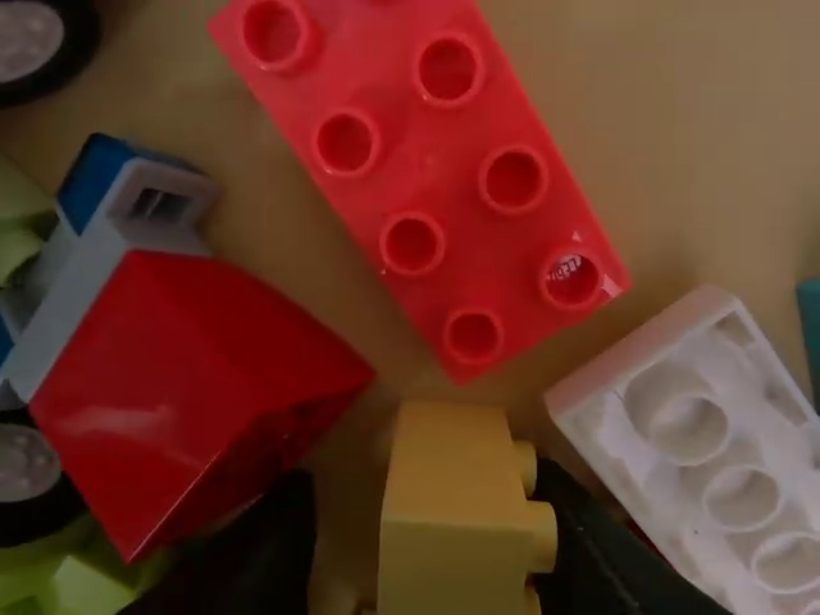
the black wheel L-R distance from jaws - 5.8 cm left.
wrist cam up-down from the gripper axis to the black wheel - 1.9 cm up.
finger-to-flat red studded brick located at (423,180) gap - 5.8 cm.
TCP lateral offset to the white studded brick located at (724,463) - 4.8 cm right.
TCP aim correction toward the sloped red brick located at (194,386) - 2.8 cm left, 3.8 cm up.
